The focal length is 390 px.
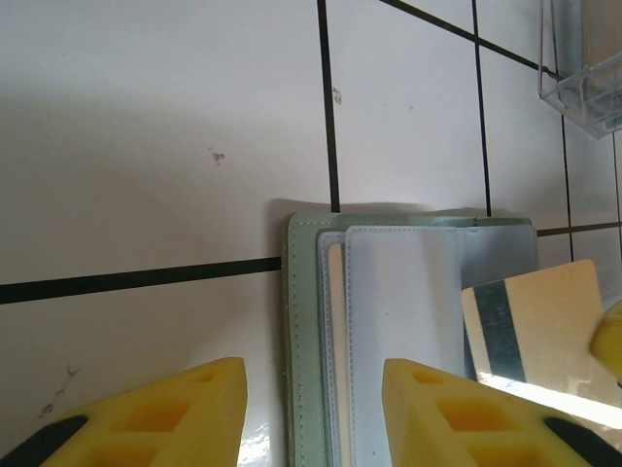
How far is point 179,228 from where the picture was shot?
10.1 cm

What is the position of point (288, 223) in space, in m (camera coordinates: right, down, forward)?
(-0.006, -0.004, 0.115)

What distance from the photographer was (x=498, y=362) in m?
0.156

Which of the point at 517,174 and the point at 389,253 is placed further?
the point at 517,174

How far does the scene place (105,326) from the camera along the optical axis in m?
0.089

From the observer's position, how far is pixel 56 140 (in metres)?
0.085

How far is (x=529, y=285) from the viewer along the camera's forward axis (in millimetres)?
152

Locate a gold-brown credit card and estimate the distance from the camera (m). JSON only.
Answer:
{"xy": [535, 326], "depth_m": 0.154}

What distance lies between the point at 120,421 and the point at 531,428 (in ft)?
0.220

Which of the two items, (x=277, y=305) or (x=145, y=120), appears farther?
(x=277, y=305)

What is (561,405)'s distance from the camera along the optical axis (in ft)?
0.516

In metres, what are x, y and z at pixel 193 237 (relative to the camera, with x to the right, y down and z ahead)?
(-0.031, 0.001, 0.103)

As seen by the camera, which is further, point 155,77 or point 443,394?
point 155,77

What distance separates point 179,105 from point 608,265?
0.328 metres

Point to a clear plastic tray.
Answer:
(586, 73)

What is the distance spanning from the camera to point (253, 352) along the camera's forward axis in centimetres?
11.2

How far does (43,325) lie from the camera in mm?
82

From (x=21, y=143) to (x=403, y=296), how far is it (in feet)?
0.394

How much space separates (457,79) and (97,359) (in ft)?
0.594
